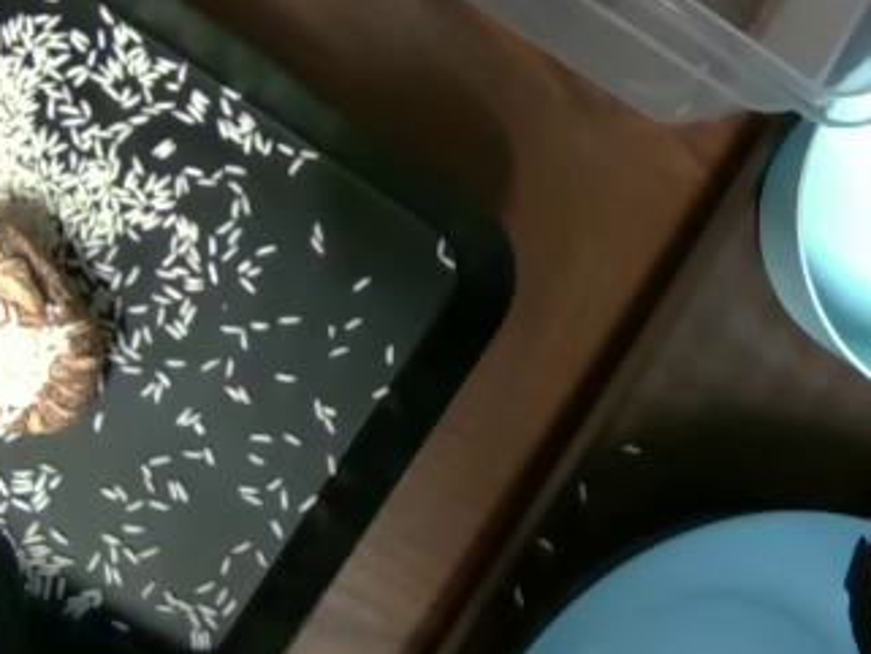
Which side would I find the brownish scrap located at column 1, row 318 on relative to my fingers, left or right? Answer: left
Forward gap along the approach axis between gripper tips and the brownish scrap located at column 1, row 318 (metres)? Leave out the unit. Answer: 0.143
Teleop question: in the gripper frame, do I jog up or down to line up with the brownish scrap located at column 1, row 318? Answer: down
